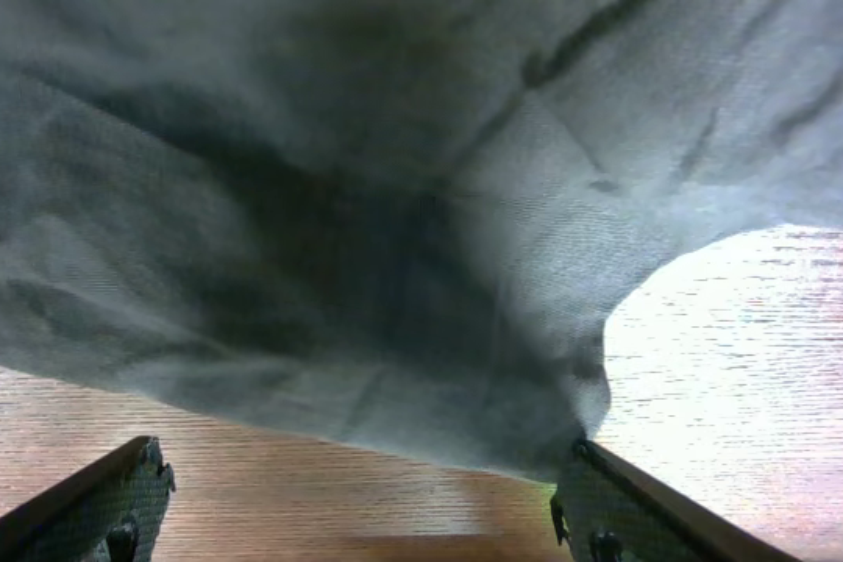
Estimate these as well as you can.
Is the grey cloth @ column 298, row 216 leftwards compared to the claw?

yes

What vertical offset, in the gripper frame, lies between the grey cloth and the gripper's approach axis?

Around 4.2 cm up, I think.

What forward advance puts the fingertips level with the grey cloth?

About 2.2 cm along the axis.

